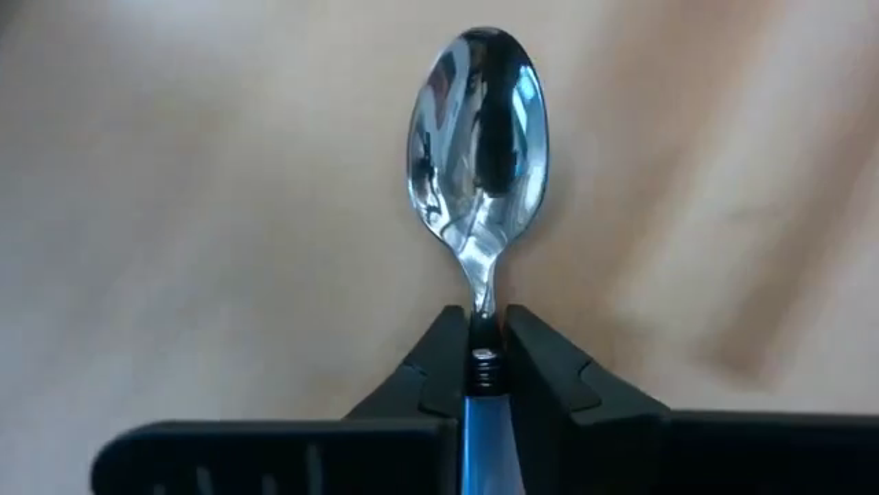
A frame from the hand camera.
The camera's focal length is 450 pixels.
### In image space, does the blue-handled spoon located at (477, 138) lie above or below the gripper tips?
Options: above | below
above

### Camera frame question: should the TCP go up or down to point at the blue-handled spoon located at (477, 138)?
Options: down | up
up

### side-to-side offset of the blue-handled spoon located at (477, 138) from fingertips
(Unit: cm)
0.2 centimeters to the left

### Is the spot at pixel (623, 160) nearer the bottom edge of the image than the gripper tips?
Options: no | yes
no

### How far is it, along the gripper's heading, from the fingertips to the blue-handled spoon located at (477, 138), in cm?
0.6 centimeters

